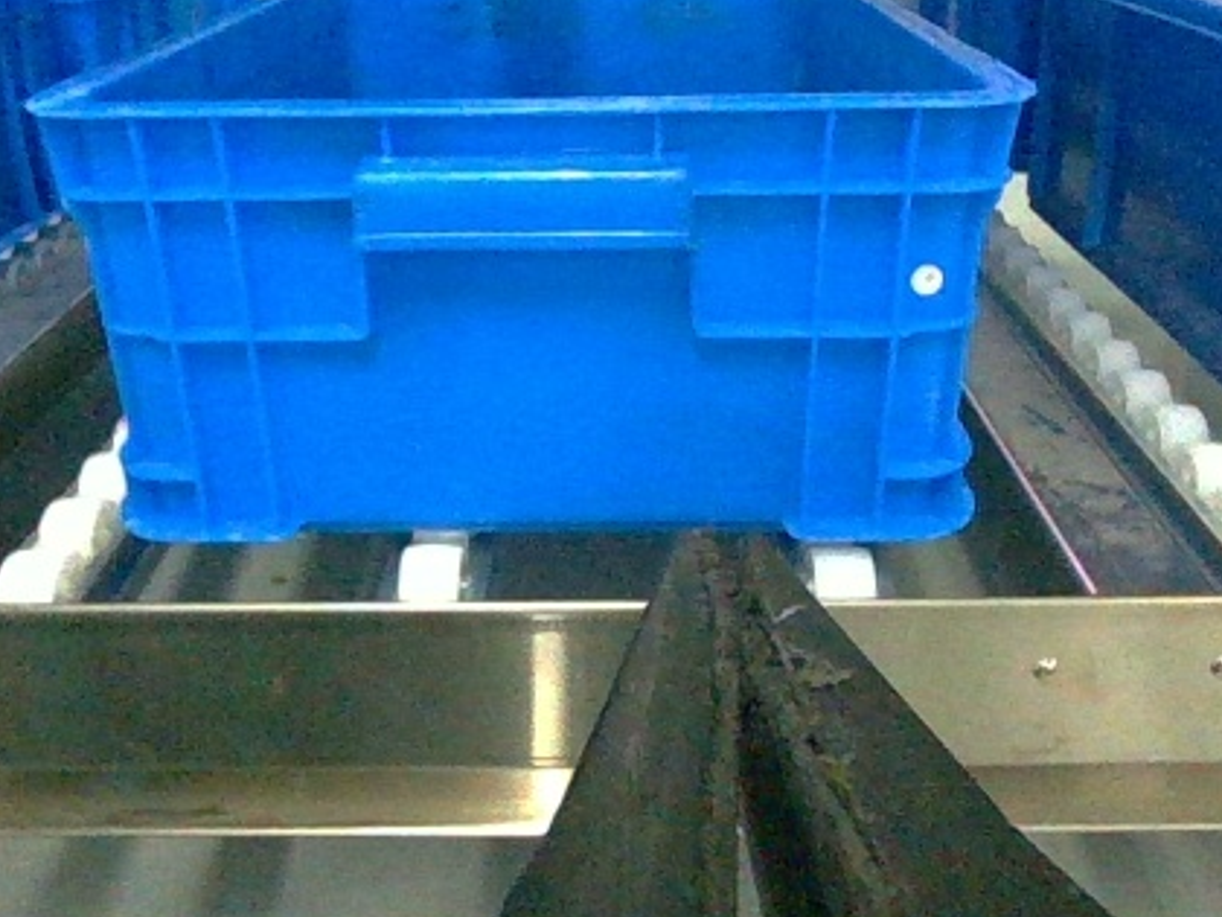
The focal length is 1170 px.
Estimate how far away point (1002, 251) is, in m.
0.70
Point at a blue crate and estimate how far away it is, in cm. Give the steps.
Pixel: (530, 231)
Opposite edges: (91, 248), (979, 248)
Size in pixels = 979 - 91 = 888 px
Real size ≈ 28.9 cm
Depth = focal length * real size / size in pixels = 1170 * 28.9 / 888 = 38.1 cm
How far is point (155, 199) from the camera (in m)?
0.37
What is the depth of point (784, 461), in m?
0.41
